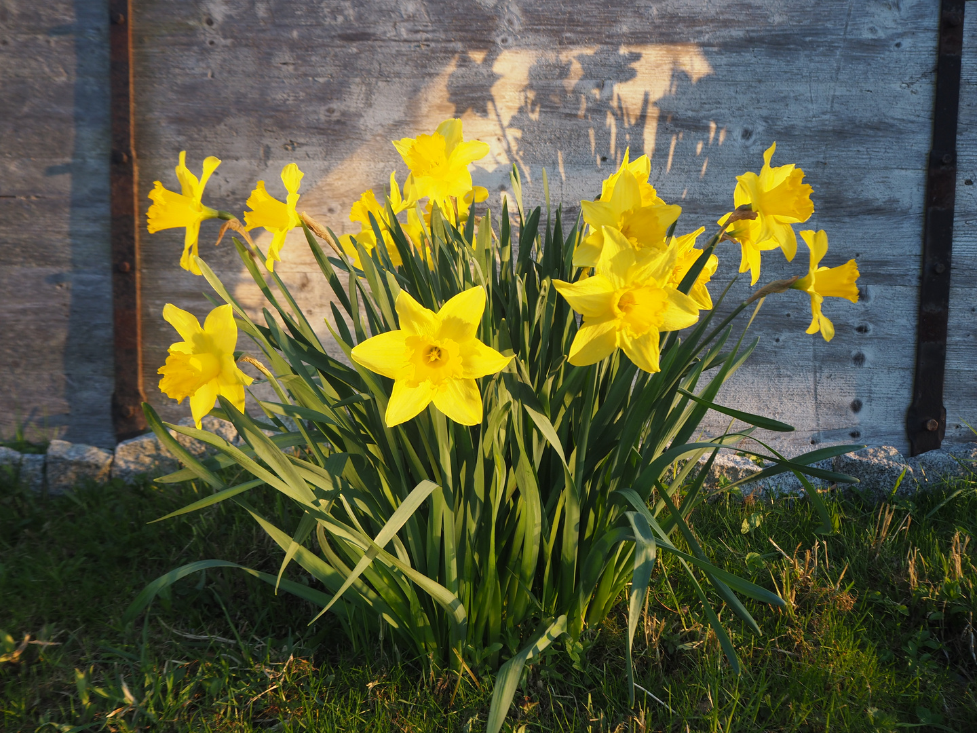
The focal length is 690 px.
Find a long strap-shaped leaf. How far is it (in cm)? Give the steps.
Location: (206, 566)
Opposite edges: (136, 597), (326, 593)
Apparent size = √((326 − 136)² + (597 − 593)²) = 190 px
Real size ≈ 13.0 cm
Distance from the camera = focal length × real size ÷ apparent size = 690 × 13.0 ÷ 190 = 47.2 cm
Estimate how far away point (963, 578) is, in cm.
58.3
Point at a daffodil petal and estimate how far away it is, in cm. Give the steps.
Location: (615, 257)
Opposite edges: (615, 229), (617, 288)
Apparent size = √((617 − 615)² + (288 − 229)²) = 59 px
Real size ≈ 3.3 cm
Distance from the camera = focal length × real size ÷ apparent size = 690 × 3.3 ÷ 59 = 38.6 cm
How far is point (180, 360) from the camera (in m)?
0.416
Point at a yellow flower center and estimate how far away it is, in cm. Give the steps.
Location: (188, 373)
Opposite edges: (159, 386), (219, 359)
Apparent size = √((219 − 159)² + (386 − 359)²) = 66 px
Real size ≈ 4.0 cm
Distance from the camera = focal length × real size ÷ apparent size = 690 × 4.0 ÷ 66 = 41.8 cm
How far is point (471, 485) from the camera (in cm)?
46.9
